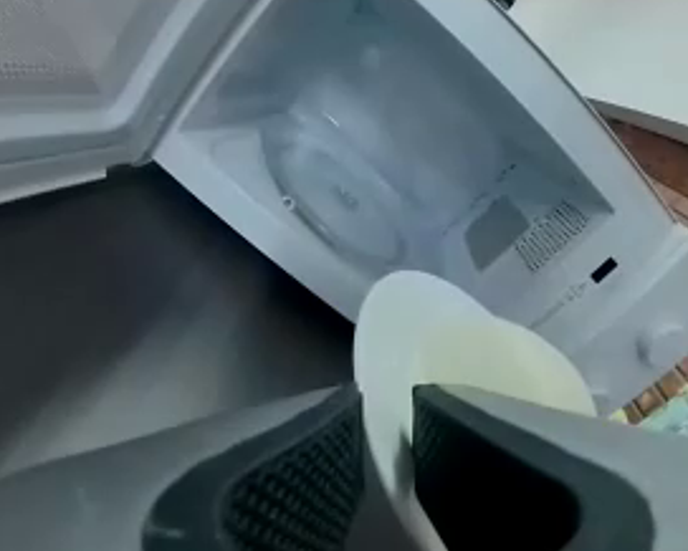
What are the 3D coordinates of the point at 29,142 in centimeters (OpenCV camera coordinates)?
(-15.4, -5.6, 15.1)

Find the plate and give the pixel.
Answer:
(461, 347)

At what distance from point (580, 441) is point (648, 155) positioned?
4.597 ft

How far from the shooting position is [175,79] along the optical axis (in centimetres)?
20.8

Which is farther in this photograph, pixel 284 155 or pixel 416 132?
pixel 416 132

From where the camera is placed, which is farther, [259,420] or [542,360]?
[542,360]

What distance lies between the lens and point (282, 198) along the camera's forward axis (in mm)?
314

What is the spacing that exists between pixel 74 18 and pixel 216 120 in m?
0.179

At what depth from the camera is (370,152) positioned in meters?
0.499

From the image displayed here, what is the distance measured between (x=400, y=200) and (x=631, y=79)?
1.304 metres

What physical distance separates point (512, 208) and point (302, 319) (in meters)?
0.250

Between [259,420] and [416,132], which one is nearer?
[259,420]

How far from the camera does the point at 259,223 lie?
283mm

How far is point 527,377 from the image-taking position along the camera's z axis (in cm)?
15.6

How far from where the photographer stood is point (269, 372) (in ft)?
0.804

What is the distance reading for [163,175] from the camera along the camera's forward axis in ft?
0.940

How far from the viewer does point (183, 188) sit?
0.295 metres

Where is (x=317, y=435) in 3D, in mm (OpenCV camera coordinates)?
(-7, 38, 90)
